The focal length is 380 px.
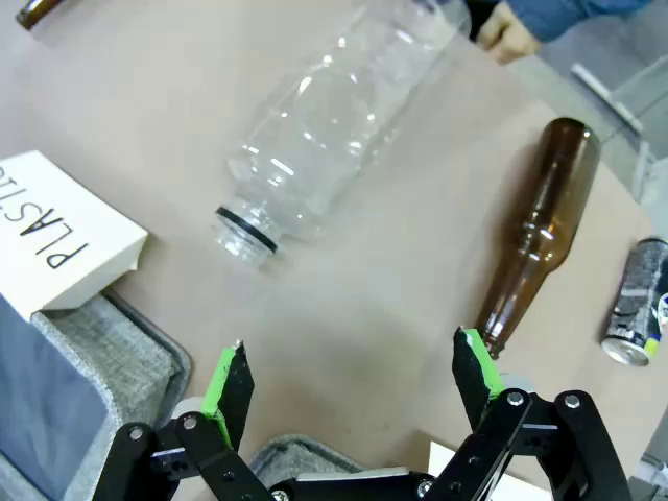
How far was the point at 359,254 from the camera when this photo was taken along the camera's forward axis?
245 millimetres

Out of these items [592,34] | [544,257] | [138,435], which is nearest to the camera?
[138,435]

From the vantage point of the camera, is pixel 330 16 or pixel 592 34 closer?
pixel 330 16

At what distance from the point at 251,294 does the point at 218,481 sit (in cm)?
17.3

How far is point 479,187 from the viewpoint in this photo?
0.248 m

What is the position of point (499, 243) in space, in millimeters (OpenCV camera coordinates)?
(116, -12, 241)

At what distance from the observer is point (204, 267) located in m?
0.245

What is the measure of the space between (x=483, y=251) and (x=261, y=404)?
0.583 feet

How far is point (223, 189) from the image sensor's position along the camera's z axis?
0.811ft

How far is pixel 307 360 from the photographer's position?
0.236 metres

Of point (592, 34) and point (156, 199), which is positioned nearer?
point (156, 199)

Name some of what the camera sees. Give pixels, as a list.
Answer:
- dark black-and-silver can (637, 303)

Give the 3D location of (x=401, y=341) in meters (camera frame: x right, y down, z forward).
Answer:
(0.047, 0.051, 0.236)

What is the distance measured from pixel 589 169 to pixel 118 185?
0.341 m

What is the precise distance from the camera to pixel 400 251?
24.5 centimetres

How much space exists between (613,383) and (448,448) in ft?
0.471

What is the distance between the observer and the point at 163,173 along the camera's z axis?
0.249m

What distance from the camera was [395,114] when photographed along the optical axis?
25.3 cm
